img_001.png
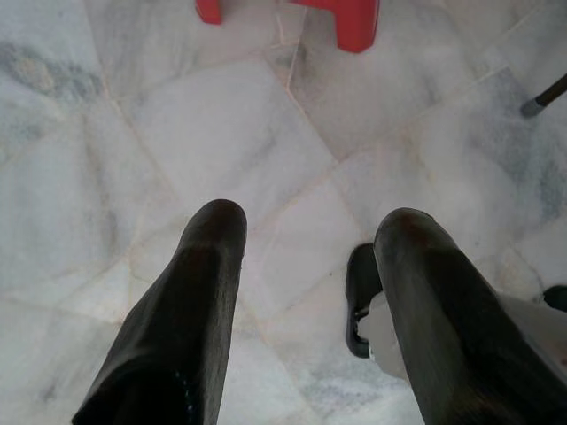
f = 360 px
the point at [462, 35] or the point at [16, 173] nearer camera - the point at [462, 35]
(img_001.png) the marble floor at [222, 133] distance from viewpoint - 0.676 meters
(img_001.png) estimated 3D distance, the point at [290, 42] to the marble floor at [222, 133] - 0.211 meters
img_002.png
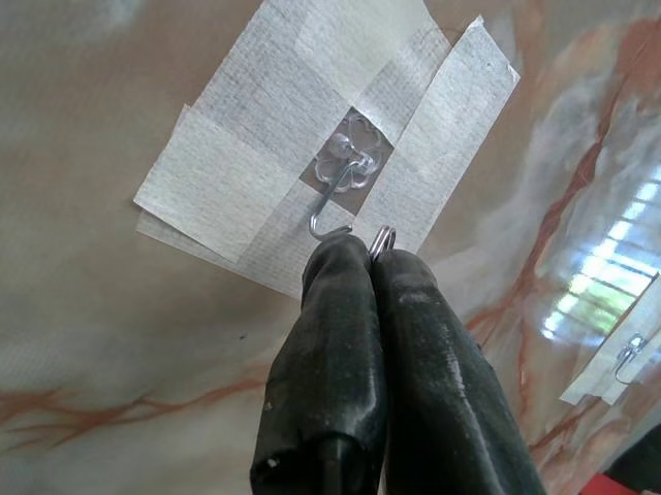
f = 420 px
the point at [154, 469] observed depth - 0.152 meters
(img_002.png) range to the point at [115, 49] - 0.089 meters
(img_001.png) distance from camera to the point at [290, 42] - 0.667 meters
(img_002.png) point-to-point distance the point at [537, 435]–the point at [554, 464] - 0.069 meters
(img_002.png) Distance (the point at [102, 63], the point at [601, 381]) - 0.363 meters
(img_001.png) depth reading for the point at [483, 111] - 0.630 meters
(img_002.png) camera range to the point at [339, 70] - 0.114 meters
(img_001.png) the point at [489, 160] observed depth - 0.627 meters
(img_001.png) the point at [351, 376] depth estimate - 0.633 meters
